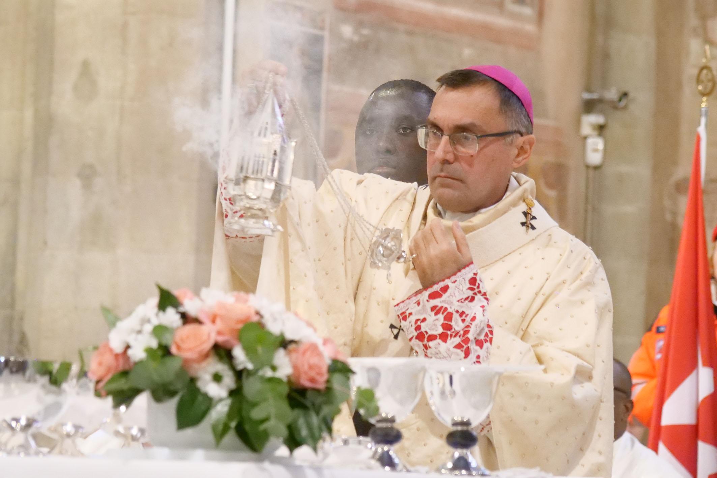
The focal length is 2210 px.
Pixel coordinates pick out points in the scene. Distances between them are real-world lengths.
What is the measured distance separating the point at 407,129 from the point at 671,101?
8.55 meters

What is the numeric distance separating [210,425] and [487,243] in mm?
3298

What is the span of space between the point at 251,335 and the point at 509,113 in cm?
347

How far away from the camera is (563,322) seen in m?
6.79

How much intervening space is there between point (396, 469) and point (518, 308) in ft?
8.46

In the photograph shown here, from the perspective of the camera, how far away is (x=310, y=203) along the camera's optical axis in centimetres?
675

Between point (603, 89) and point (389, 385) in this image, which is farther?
point (603, 89)

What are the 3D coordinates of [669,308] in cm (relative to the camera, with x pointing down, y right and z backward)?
(38, 172, -1221)

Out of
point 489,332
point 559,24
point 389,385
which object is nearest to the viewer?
point 389,385

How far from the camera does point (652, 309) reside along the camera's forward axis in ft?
52.9

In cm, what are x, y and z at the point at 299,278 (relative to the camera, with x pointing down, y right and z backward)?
(12, -17, -641)

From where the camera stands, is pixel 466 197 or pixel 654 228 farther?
pixel 654 228

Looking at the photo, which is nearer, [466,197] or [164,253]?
[466,197]

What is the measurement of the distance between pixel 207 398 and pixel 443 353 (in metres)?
2.44

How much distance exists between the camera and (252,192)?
15.4 ft

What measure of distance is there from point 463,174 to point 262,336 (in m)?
3.13

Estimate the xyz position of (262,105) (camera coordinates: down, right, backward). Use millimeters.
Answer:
(-311, -223, -5137)

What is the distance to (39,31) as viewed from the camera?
13.3 metres

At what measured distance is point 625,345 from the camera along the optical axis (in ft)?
52.4

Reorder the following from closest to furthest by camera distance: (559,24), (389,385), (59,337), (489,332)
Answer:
1. (389,385)
2. (489,332)
3. (59,337)
4. (559,24)

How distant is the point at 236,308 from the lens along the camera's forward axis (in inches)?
155

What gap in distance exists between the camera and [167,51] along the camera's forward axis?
13.0m

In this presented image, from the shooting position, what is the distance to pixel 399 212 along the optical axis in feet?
23.9
